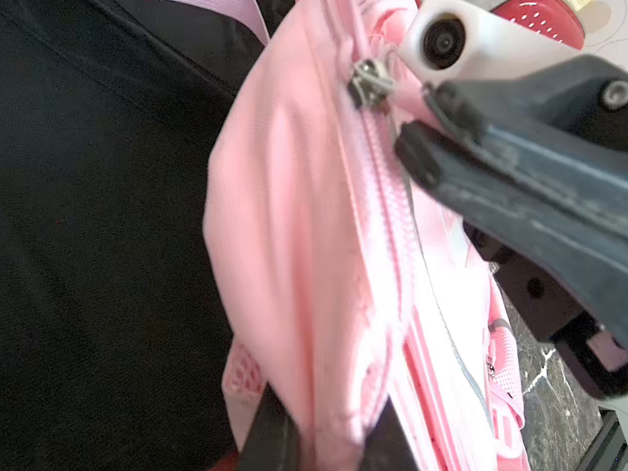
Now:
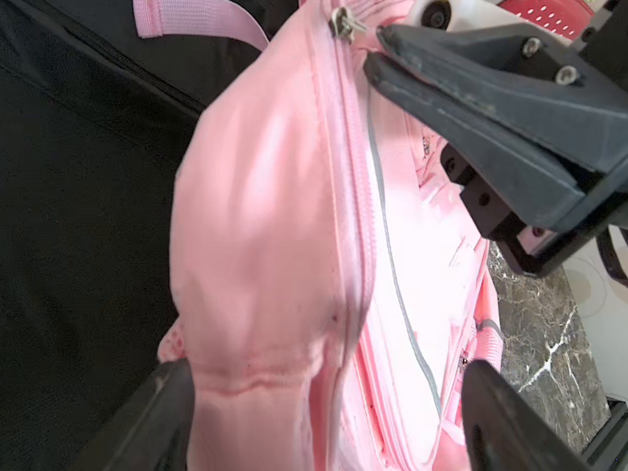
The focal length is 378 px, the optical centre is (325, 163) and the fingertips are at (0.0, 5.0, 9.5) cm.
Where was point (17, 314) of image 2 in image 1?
[18, 287]
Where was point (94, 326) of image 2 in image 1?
[99, 302]
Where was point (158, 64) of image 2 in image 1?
[162, 28]
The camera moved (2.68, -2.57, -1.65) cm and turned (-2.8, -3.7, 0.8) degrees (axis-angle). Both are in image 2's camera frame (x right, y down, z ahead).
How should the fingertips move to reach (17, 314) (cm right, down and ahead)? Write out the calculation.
Same point in image 1: (18, 287)
Lens distortion: small
Without the rotation = (18, 287) rotated by (2.8, 3.7, -0.8) degrees = (62, 265)
Parallax in y = 265 − 314 = -49 px
Pixels from centre = 265 − 163 = 102 px
Depth = (focal length × move down − pixels from centre × move ahead) / parallax = (378 × (-2.57) − 102 × (-1.65)) / (-49) = (-971.46 − (-168.3)) / (-49) = -803.16 / (-49) = 16.4 cm
Right of the camera ≈ -13.4 cm
Down from the camera ≈ 6.2 cm
From the fingertips = (right, down, depth) − fingertips = (-13.4, 6.2, 16.4) − (0.0, 5.0, 9.5) = (-13.4, 1.2, 6.9) cm
Between the fingers? no
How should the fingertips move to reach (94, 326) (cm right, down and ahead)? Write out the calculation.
Same point in image 1: (99, 302)
Lens distortion: small
Without the rotation = (99, 302) rotated by (2.8, 3.7, -0.8) degrees = (136, 280)
Parallax in y = 280 − 326 = -46 px
Pixels from centre = 280 − 163 = 117 px
Depth = (focal length × move down − pixels from centre × move ahead) / parallax = (378 × (-2.57) − 117 × (-1.65)) / (-46) = (-971.46 − (-193.05)) / (-46) = -778.41 / (-46) = 16.9 cm
Right of the camera ≈ -10.3 cm
Down from the camera ≈ 6.8 cm
From the fingertips = (right, down, depth) − fingertips = (-10.3, 6.8, 16.9) − (0.0, 5.0, 9.5) = (-10.3, 1.8, 7.4) cm
Between the fingers? no
